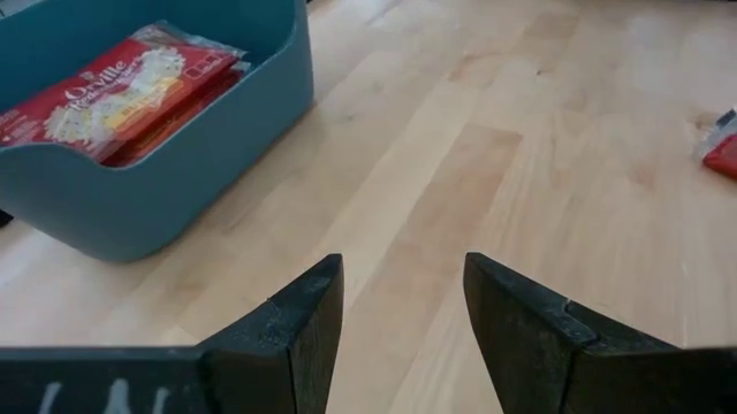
pixel (244, 342) ↔ pixel (449, 265) distance (centimetres):
19
lens-to-pixel (356, 75) distance (centimetres):
39
pixel (343, 146) depth value (centimetres):
32
true distance pixel (477, 136) to pixel (343, 146) (centimetres):
11
pixel (356, 75) distance from pixel (198, 209) (centimetres):
22
